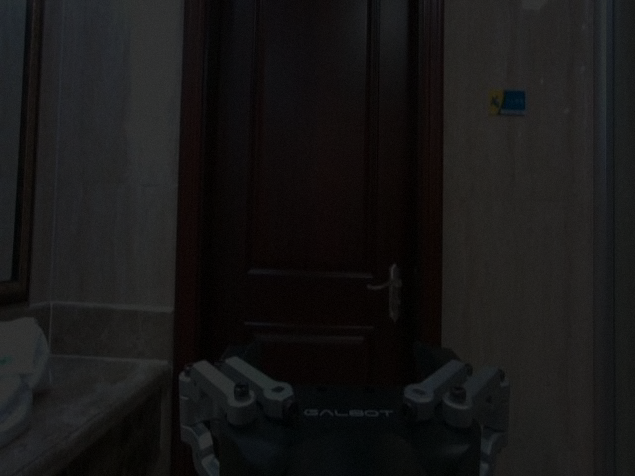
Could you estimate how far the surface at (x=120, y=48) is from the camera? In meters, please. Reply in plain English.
1.033 m, roughly.
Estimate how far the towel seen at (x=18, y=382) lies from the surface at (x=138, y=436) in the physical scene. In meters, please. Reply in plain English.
Roughly 0.337 m in a straight line.
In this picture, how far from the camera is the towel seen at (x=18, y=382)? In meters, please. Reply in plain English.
Somewhere near 0.584 m.
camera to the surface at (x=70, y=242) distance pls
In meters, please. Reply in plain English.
Somewhere near 0.996 m.
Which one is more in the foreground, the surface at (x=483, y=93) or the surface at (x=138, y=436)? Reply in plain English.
The surface at (x=138, y=436) is closer to the camera.
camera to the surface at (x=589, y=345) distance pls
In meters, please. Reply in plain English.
I'd say 1.019 m.
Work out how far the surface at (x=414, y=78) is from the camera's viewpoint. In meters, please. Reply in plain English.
1.093 m or so.
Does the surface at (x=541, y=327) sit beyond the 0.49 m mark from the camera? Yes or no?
yes
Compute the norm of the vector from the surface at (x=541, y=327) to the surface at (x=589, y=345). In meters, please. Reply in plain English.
~0.161 m
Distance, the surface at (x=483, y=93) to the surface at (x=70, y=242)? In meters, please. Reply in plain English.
Around 1.334 m.
